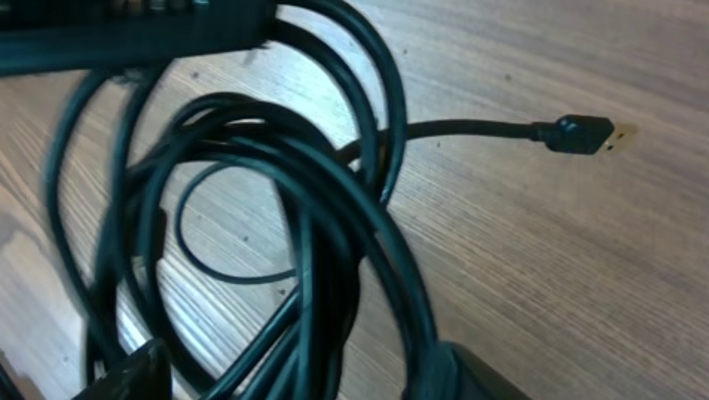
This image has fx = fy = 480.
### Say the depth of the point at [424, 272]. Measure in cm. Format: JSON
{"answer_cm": 34.7}

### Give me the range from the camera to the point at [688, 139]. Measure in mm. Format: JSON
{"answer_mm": 309}

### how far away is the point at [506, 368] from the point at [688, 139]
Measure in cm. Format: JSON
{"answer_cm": 17.8}

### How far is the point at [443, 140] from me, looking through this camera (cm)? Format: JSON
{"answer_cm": 36.2}

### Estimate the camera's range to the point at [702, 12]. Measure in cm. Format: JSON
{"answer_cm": 32.1}

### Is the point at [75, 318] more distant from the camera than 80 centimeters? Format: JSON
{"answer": false}

